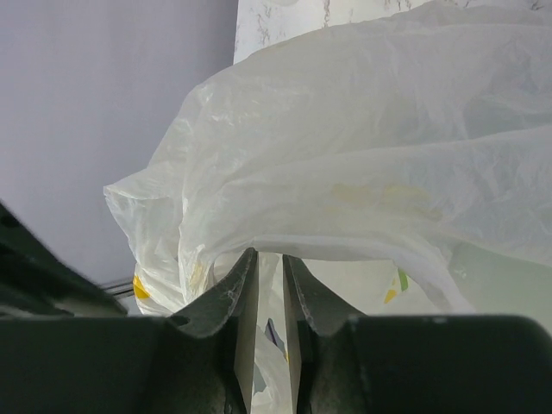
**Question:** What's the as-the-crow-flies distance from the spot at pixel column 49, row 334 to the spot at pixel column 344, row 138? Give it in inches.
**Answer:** ~8.3 in.

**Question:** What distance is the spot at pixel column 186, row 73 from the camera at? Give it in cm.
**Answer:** ~67.9 cm.

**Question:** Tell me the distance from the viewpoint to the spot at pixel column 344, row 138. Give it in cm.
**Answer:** ~22.4 cm.

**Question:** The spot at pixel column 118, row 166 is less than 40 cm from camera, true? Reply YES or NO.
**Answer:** NO.

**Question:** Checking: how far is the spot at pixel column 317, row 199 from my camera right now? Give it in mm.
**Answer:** ~189 mm.

